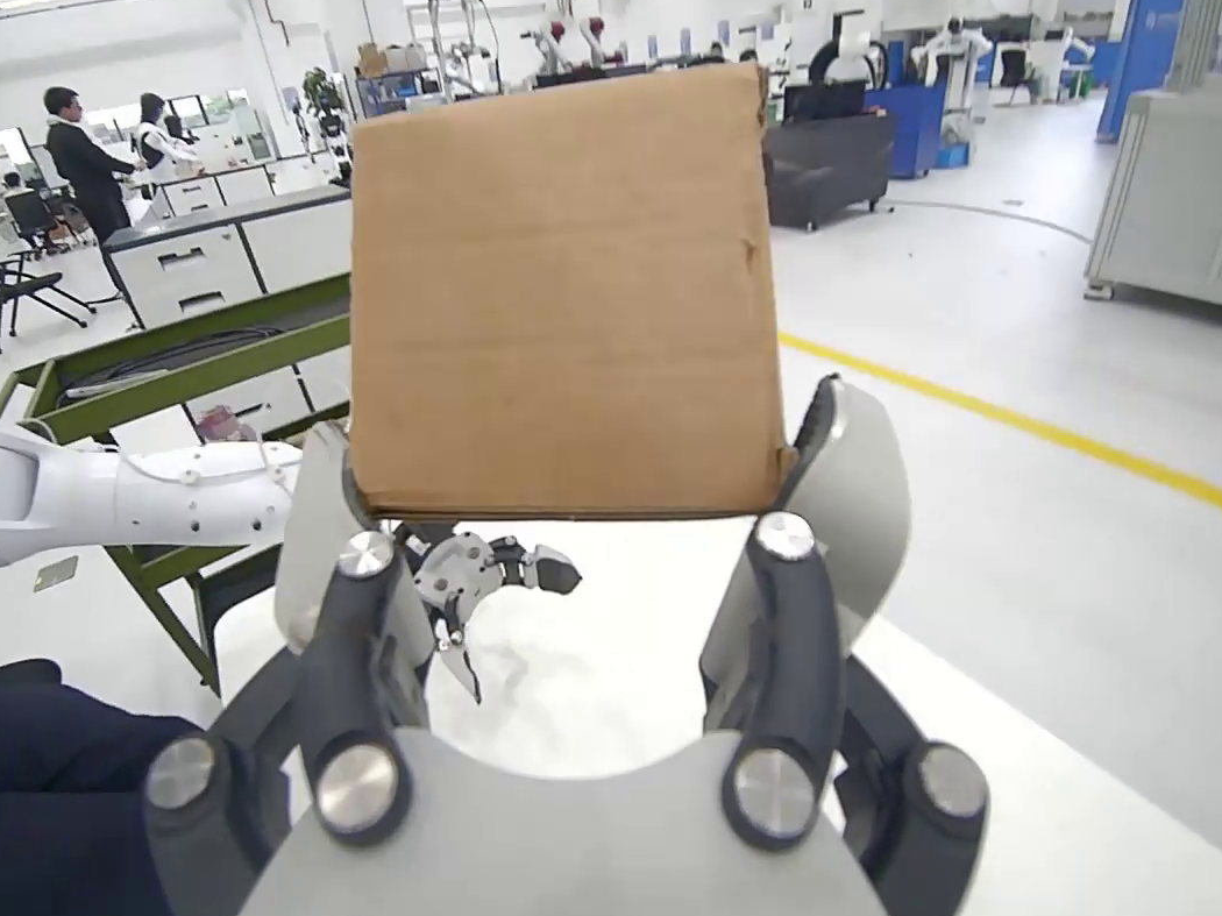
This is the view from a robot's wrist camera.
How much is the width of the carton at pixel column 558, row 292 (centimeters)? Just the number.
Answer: 7.7
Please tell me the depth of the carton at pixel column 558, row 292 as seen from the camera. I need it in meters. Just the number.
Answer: 0.099
